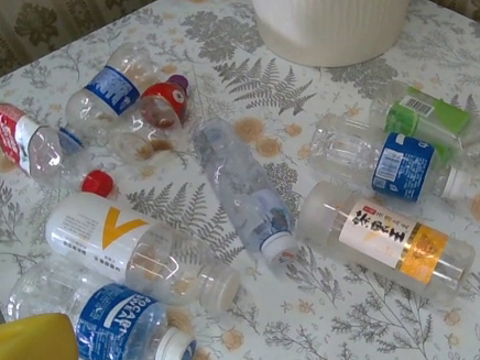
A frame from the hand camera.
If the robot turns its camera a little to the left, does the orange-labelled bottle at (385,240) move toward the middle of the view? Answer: no
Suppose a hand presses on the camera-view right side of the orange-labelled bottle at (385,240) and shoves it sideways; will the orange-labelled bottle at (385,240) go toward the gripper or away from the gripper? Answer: toward the gripper
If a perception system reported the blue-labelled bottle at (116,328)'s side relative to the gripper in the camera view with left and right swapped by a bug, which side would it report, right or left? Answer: right
